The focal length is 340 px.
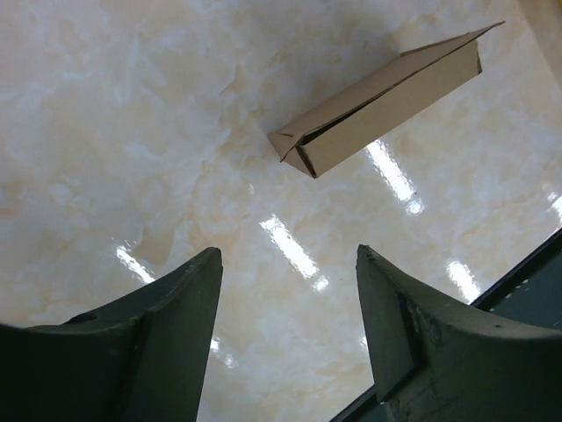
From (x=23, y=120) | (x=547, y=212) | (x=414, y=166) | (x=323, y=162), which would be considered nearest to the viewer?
(x=323, y=162)

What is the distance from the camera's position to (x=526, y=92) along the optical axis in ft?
1.043

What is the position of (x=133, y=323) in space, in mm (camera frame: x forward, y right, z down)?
(70, -31, 23)

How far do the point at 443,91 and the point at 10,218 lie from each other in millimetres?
321

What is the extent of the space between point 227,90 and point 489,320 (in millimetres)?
248

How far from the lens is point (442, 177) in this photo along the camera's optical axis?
1.040ft

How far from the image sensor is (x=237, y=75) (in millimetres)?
270

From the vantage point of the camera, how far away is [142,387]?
7.2 centimetres

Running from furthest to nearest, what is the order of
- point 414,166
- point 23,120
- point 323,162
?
point 414,166 > point 23,120 > point 323,162

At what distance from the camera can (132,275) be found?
11.08 inches

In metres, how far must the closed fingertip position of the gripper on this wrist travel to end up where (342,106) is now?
0.119

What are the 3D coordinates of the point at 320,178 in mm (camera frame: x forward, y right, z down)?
(296, 31, -29)

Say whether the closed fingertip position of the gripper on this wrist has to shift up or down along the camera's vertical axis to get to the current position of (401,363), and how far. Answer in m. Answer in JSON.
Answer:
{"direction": "down", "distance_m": 0.021}

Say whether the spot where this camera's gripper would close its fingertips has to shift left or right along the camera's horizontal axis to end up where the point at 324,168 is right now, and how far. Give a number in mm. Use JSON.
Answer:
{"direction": "right", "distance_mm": 23}

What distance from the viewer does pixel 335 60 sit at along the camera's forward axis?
0.282 m

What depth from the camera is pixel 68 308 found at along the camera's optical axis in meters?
0.276

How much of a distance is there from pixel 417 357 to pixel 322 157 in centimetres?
14.4

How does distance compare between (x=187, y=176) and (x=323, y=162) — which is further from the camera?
(x=187, y=176)

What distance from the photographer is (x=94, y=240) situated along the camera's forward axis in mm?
271

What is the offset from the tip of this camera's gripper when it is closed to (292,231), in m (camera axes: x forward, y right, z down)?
(0.151, 0.005, -0.002)

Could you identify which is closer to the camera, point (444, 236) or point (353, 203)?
point (353, 203)

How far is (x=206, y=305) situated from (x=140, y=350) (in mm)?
54

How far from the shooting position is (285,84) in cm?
27.8

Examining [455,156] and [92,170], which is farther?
[455,156]

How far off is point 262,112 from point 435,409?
0.244m

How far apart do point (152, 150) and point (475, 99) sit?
28.6 cm

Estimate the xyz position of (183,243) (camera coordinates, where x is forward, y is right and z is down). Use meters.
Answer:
(0.285, -0.084, 0.026)
